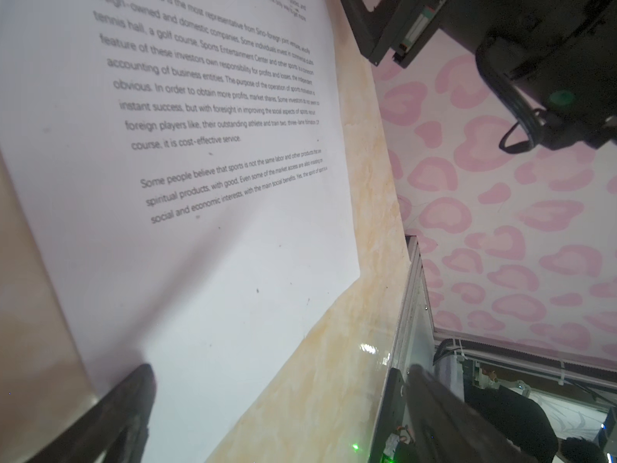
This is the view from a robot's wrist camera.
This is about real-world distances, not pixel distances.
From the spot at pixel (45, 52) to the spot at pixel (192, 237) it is 71 millimeters.
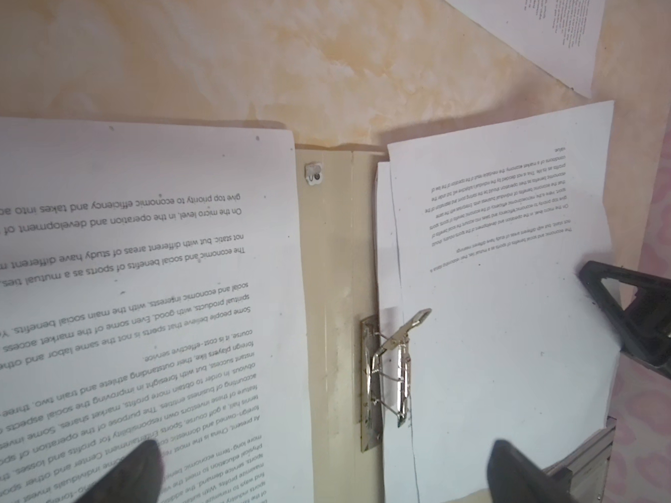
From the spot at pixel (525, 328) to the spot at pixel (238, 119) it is 355 millimeters.
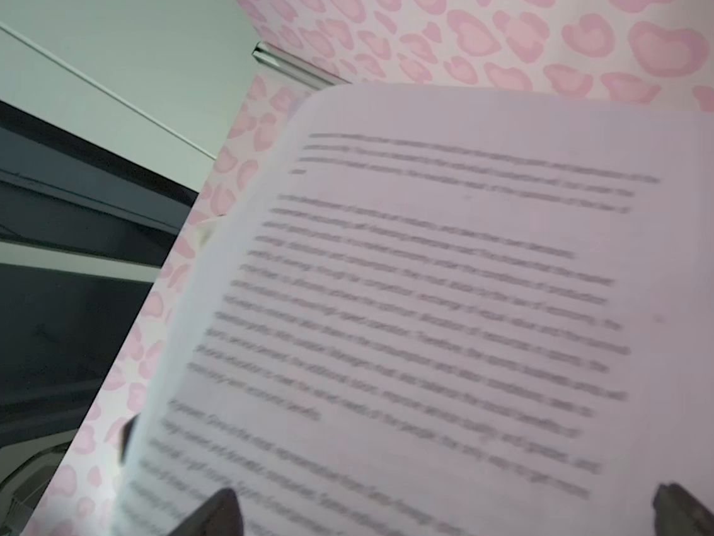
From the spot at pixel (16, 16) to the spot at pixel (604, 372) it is 2070 millimeters.
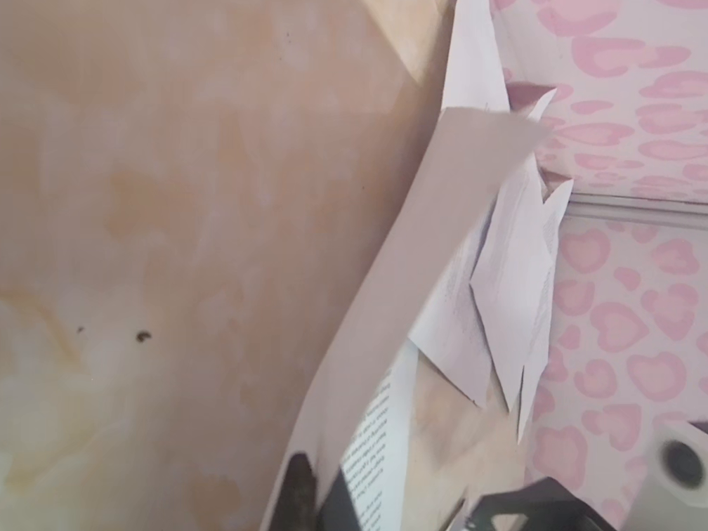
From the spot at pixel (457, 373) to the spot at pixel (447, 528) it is 123 millimeters.
